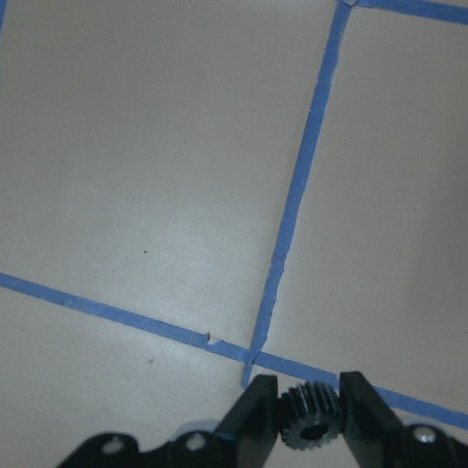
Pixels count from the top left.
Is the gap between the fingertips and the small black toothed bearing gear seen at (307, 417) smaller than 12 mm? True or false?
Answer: False.
